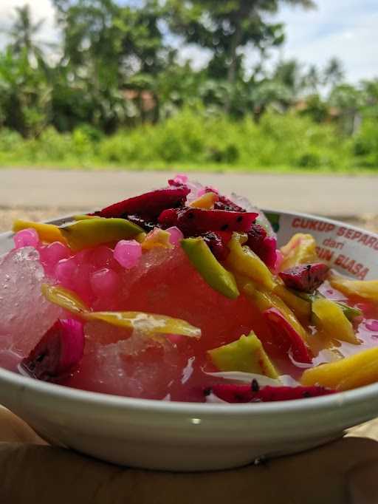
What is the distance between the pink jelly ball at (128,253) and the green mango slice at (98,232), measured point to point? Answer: Around 20 mm.
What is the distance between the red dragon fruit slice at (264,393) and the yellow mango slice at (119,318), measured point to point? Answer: Around 55 mm.
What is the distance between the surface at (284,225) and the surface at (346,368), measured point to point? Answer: Around 171 mm.
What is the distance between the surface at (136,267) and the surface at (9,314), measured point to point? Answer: Around 51 mm.
